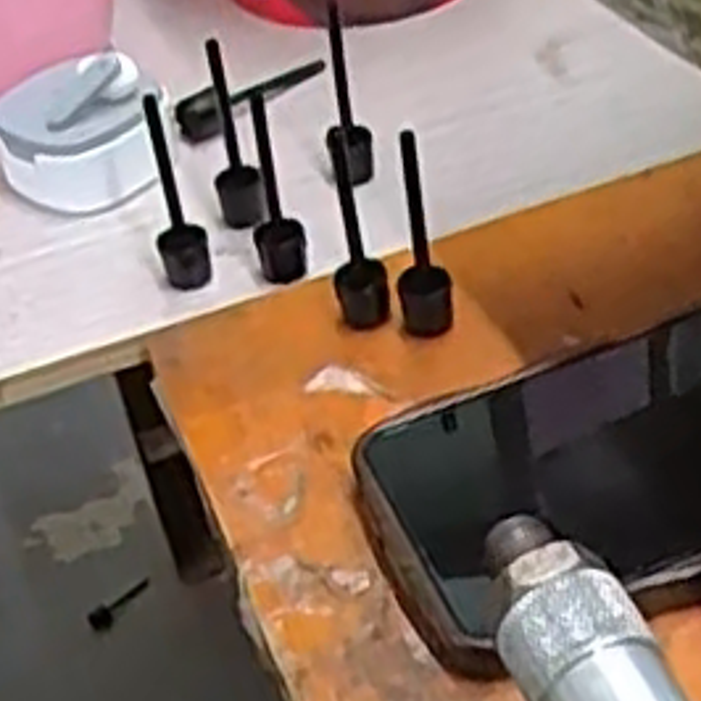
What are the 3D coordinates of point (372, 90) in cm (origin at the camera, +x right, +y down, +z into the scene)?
(0.8, -8.7, 49.8)

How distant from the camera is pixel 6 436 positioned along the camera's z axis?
1411mm

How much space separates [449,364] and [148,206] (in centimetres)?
13.2

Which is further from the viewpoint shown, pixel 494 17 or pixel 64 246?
pixel 494 17

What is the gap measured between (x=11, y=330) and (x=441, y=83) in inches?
6.92

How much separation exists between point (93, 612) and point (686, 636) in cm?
103.5

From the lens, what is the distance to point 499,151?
0.498 metres

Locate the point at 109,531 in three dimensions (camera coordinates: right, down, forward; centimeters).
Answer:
(-22.0, 16.4, 139.1)

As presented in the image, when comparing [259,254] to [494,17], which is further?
[494,17]

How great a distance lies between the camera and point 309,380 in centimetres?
41.2

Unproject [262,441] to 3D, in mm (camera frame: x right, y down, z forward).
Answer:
(-23, 24, 397)

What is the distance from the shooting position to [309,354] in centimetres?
42.4

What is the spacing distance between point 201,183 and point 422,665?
24.1 centimetres

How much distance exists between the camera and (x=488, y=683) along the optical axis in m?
0.329

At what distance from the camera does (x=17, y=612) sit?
4.368ft

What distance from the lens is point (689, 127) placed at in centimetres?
49.9

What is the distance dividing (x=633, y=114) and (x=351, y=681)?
0.814 ft

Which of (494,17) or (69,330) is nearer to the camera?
(69,330)

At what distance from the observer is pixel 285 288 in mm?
450

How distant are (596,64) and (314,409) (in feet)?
0.642

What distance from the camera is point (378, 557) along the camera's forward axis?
0.358m
